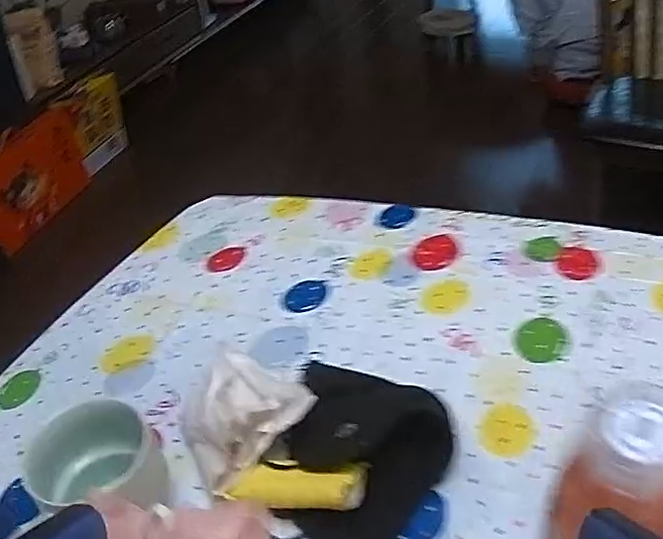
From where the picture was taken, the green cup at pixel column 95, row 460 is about 0.473 metres away.
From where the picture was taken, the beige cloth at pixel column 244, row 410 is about 0.465 metres away.
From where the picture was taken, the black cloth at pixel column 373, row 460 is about 0.439 metres away.
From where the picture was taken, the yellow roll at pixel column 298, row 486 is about 0.433 metres away.
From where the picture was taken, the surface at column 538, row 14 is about 2.418 metres away.
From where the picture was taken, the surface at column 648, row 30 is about 1.661 metres away.
